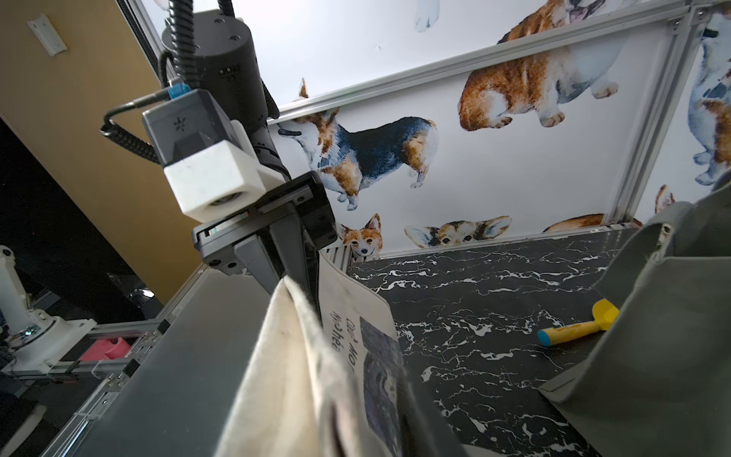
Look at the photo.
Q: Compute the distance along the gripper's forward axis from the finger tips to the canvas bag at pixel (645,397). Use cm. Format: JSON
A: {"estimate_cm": 11.6}
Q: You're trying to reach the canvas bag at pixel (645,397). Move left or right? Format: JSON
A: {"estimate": "right"}
